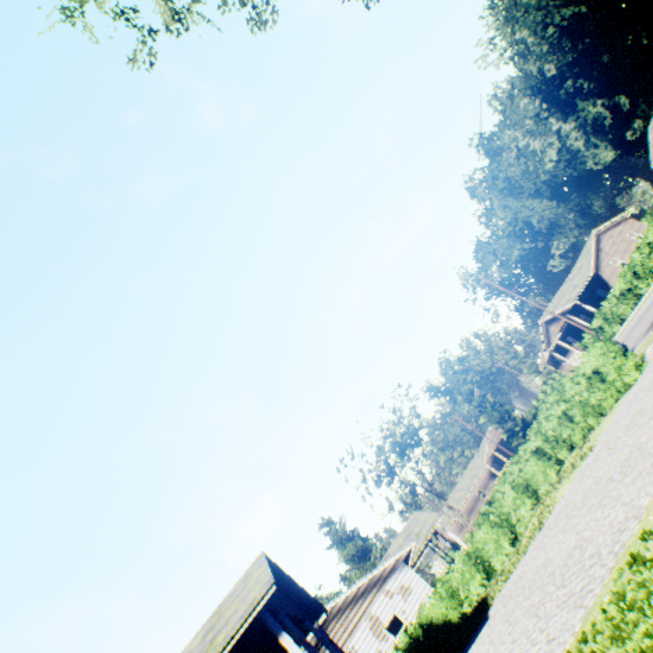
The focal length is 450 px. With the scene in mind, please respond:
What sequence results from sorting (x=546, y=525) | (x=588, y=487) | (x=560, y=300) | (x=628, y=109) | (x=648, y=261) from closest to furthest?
(x=588, y=487) < (x=546, y=525) < (x=648, y=261) < (x=560, y=300) < (x=628, y=109)

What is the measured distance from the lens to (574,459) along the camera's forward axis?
18.9 metres

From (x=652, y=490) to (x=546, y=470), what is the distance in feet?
67.0

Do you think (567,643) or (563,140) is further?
(563,140)

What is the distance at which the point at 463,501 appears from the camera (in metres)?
72.1

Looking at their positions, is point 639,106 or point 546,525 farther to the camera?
point 639,106

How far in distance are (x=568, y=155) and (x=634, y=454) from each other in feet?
260

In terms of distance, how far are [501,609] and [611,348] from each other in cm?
1106

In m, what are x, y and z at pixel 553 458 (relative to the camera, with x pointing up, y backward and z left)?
(-7.26, -25.46, -12.88)

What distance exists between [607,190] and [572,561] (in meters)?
82.0

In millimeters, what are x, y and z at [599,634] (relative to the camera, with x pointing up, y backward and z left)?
(-2784, -4269, -2517)

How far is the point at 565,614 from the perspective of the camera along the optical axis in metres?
6.79

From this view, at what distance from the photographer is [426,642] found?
21.6 meters

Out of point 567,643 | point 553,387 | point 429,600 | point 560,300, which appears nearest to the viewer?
point 567,643

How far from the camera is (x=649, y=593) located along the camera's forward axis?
3.58 meters

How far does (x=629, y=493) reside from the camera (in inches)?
305

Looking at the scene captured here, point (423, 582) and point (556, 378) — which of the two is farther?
point (556, 378)

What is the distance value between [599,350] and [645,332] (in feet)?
24.6

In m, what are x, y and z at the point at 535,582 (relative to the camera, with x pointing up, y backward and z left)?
(-5.68, -10.44, -4.74)

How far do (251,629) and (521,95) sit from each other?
207ft

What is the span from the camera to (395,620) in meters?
33.1

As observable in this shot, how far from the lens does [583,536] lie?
8.87m

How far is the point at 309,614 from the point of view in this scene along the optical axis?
1969cm
